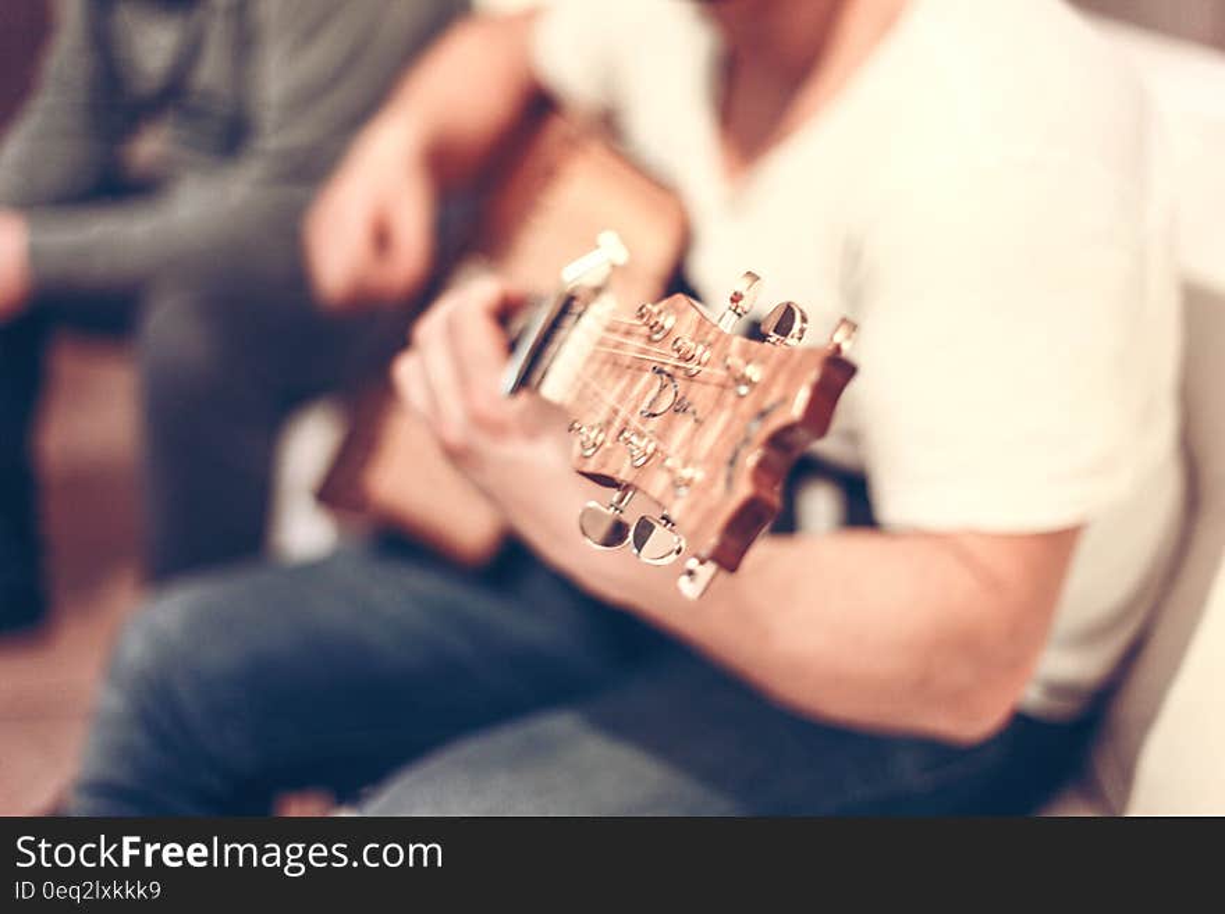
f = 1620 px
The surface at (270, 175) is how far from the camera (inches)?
49.8in
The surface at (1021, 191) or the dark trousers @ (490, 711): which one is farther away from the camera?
the dark trousers @ (490, 711)
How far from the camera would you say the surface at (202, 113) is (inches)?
48.4in
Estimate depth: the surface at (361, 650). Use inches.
41.2in
